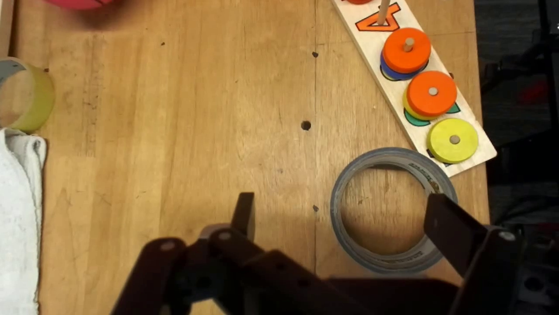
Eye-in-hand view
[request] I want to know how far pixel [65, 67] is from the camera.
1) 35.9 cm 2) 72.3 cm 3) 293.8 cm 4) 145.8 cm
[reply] 1)
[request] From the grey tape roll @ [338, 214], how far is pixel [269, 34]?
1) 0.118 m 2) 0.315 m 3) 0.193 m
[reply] 3)
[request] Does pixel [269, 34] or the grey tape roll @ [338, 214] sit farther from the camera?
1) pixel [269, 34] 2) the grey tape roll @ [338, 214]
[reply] 1)
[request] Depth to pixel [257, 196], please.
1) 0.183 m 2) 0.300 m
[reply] 2)
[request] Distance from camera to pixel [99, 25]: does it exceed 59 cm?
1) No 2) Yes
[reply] 1)
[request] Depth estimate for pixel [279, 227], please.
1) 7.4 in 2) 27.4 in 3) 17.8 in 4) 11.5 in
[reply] 4)
